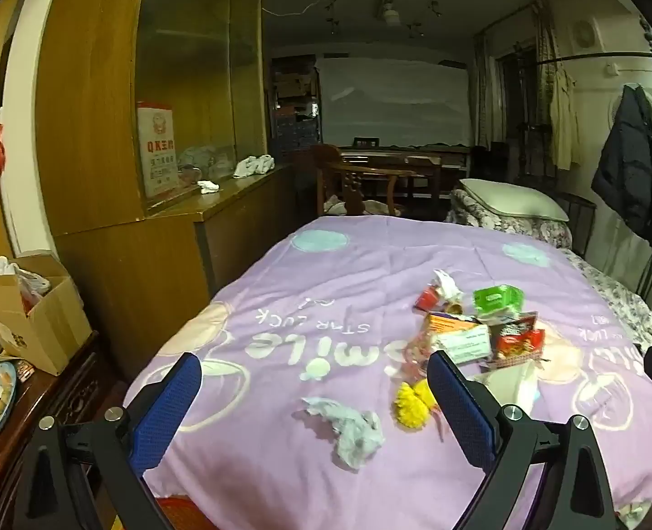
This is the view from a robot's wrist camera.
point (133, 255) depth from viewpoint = 503 mm.
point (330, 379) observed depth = 366 mm.
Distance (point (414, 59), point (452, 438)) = 3786 mm.
